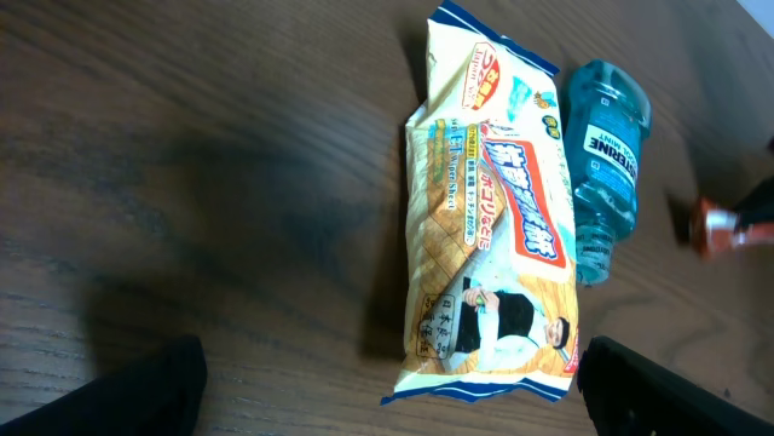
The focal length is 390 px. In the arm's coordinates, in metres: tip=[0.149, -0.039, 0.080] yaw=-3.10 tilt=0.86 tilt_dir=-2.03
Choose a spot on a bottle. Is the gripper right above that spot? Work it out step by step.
Bottle: pixel (608, 120)
Spot straight below the gripper: (283, 343)
Offset right in the image ≈ 0.212 m
Offset up in the image ≈ 0.153 m
Image right, in the arm's axes = (cos(yaw), sin(yaw)) = (cos(-3.10), sin(-3.10)) = (-0.999, -0.042)
Image up, in the arm's axes = (-sin(yaw), cos(yaw)) = (0.042, -0.999)
Move = offset right * image right + offset up * image up = 0.212 * (-0.999, -0.042) + 0.153 * (0.042, -0.999) = (-0.205, -0.162) m
Goal = tip + move = (0.149, -0.039) + (-0.205, -0.162) = (-0.056, -0.201) m
Distance to move = sqrt((-0.205)^2 + (-0.162)^2) = 0.261 m
Lined up (within 0.02 m)? 0.261 >= 0.02, so no
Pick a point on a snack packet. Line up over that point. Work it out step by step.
Snack packet: pixel (490, 337)
Spot straight below the gripper: (283, 343)
Offset right in the image ≈ 0.077 m
Offset up in the image ≈ 0.004 m
Image right, in the arm's axes = (cos(yaw), sin(yaw)) = (cos(-3.10), sin(-3.10)) = (-0.999, -0.042)
Image up, in the arm's axes = (-sin(yaw), cos(yaw)) = (0.042, -0.999)
Move = offset right * image right + offset up * image up = 0.077 * (-0.999, -0.042) + 0.004 * (0.042, -0.999) = (-0.077, -0.007) m
Goal = tip + move = (0.149, -0.039) + (-0.077, -0.007) = (0.072, -0.046) m
Distance to move = sqrt((-0.077)^2 + (-0.007)^2) = 0.077 m
Lined up to begin with (within 0.02 m)? 0.077 >= 0.02, so no
